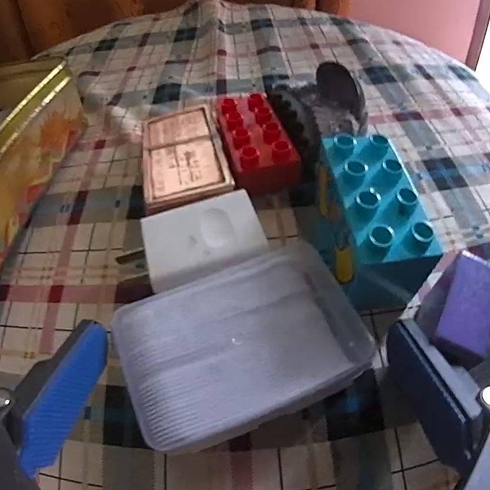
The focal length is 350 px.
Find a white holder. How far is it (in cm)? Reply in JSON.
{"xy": [201, 233], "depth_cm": 13.7}
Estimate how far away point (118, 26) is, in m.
0.331
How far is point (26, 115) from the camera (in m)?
0.156
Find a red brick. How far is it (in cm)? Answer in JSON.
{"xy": [255, 140], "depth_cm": 17.7}
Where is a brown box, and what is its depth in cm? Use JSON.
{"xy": [183, 164], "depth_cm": 16.8}
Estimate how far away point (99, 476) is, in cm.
9.6
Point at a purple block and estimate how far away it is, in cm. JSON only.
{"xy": [467, 302], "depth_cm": 9.3}
